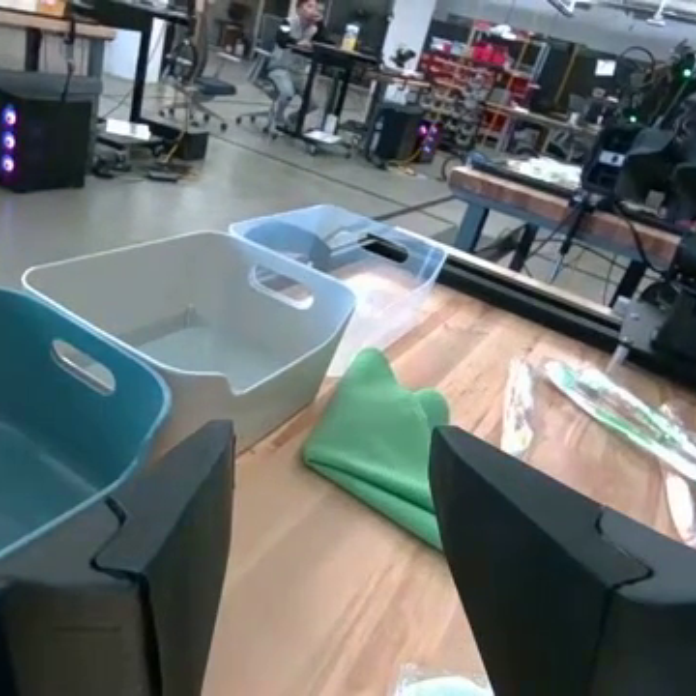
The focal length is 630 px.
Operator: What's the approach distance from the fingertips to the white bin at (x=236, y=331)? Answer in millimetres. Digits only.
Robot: 377
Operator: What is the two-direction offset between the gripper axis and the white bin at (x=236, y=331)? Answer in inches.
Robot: left by 1.7, down by 3.9
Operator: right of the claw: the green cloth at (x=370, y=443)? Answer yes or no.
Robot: yes
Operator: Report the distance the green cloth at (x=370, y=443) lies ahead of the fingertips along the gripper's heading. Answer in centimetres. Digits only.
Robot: 25.9
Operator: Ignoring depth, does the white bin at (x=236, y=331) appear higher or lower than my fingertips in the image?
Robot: higher
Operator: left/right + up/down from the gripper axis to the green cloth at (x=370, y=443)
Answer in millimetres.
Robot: right by 48, down by 135
